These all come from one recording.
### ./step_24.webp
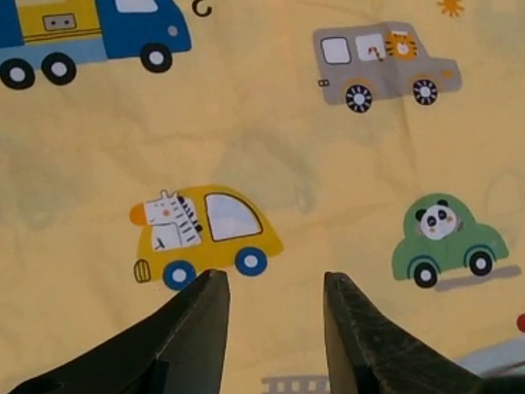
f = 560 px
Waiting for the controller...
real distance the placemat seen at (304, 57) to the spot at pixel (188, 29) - 7.4 cm
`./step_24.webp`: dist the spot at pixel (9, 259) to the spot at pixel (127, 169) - 8.1 cm
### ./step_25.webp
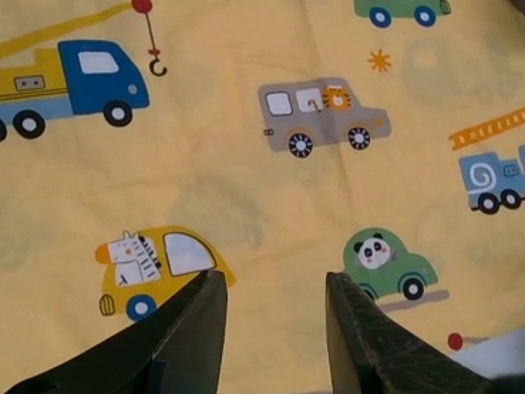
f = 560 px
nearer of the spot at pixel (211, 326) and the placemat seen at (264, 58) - the spot at pixel (211, 326)
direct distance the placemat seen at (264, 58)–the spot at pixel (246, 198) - 10.4 cm
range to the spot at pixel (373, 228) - 41.6 cm
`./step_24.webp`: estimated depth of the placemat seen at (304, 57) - 35.6 cm
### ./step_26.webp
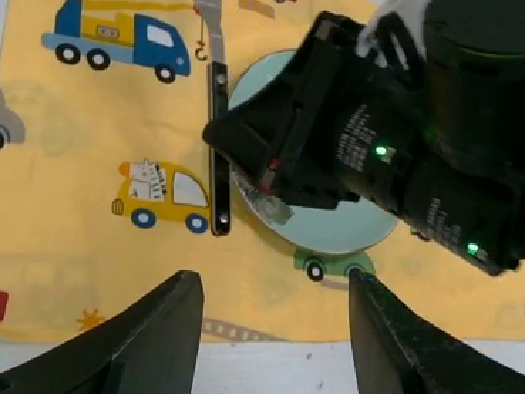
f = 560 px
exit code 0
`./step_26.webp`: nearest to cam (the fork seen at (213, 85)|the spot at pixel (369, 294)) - the spot at pixel (369, 294)
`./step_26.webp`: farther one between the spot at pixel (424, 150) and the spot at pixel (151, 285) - the spot at pixel (151, 285)
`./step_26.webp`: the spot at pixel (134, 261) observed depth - 43.4 cm
